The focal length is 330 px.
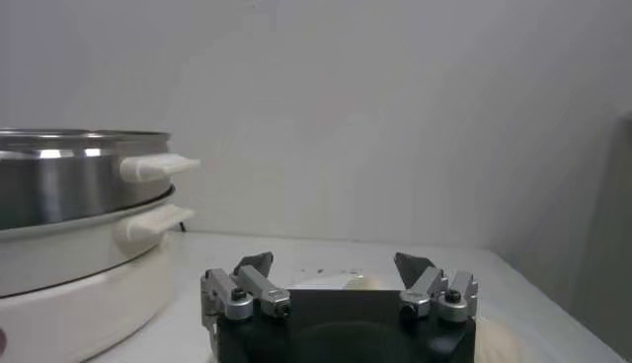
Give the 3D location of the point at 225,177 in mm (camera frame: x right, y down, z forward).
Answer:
(-196, -17, 681)

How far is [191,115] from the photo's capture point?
67.3 cm

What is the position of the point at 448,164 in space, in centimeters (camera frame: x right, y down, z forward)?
(24.5, -4.0, 62.0)

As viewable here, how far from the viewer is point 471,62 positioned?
0.578m

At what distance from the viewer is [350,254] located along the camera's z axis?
619 mm

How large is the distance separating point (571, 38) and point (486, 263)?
413mm

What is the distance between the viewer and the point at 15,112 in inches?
28.06

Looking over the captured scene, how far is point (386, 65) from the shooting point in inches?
23.56

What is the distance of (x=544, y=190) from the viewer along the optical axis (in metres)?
0.607

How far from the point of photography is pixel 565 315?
0.435m

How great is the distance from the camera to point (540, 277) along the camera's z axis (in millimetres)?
641

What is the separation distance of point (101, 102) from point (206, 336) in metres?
0.584

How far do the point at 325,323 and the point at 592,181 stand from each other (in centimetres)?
67.2

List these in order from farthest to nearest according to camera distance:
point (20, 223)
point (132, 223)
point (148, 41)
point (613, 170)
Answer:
1. point (148, 41)
2. point (613, 170)
3. point (132, 223)
4. point (20, 223)

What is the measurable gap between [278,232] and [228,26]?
1.382ft

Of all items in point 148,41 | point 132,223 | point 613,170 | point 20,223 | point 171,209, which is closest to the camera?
point 20,223

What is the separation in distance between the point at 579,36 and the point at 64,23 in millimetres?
975

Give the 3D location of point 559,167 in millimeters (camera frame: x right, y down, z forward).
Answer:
(439, -33, 595)

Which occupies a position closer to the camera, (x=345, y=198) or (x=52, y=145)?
(x=52, y=145)

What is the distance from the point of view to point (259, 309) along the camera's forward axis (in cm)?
15.1

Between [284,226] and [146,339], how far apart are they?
0.362 m

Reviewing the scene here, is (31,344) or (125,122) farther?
(125,122)

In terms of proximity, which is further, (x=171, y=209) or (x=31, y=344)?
(x=171, y=209)
